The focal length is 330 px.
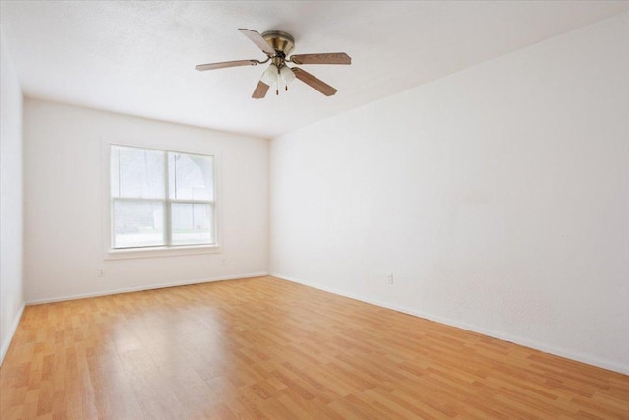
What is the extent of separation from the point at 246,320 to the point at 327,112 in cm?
308

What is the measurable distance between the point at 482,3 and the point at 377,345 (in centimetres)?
281

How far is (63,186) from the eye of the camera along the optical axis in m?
4.55

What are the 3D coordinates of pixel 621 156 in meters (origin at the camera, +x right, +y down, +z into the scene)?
(2.31, -0.40, 2.48)

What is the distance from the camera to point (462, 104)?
3.46 m

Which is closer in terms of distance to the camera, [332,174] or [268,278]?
[332,174]

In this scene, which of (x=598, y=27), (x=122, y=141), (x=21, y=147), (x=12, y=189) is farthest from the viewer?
(x=122, y=141)

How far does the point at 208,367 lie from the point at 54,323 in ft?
7.44

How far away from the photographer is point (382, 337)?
3.12m

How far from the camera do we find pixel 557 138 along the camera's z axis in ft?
9.17

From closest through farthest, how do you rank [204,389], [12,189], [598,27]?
[204,389] < [598,27] < [12,189]

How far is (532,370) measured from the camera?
246 centimetres

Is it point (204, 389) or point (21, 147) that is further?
point (21, 147)

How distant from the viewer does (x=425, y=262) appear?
12.4ft

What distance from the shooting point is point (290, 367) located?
2498mm

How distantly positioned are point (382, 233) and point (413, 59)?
2063 mm

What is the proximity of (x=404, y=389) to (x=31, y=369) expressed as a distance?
2734mm

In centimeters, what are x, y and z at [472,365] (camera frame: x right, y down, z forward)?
(121, 119, 254)

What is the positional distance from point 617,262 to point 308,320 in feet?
9.01

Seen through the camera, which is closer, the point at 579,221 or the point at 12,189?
the point at 579,221

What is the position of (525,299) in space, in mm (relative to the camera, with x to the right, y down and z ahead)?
(1886, 800, 2961)

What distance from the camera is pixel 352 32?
277cm

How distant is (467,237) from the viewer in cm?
340
